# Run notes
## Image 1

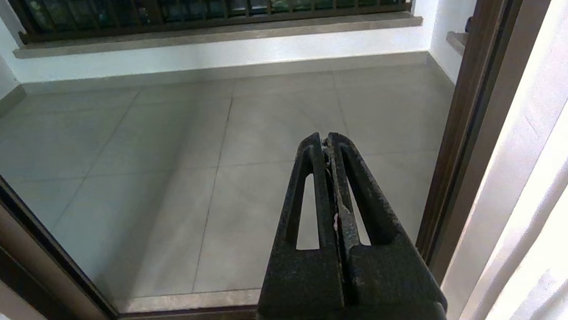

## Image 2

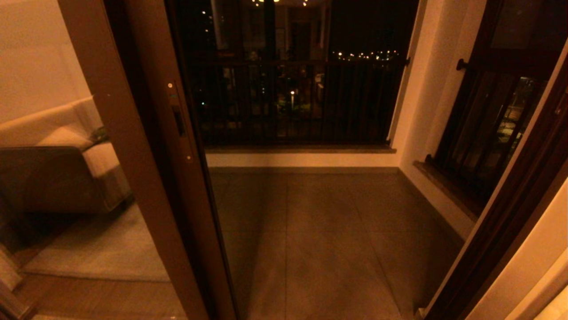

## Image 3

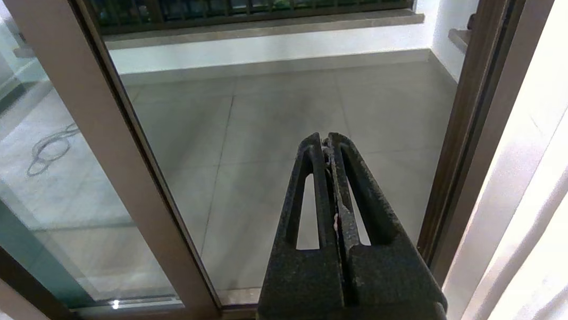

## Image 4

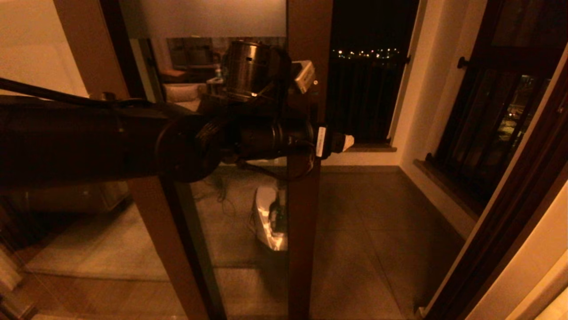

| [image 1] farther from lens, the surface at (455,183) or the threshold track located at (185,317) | threshold track located at (185,317) |
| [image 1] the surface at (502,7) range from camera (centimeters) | 36.2 |
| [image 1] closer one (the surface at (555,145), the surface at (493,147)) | surface at (555,145) |
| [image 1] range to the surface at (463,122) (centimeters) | 47.3 |
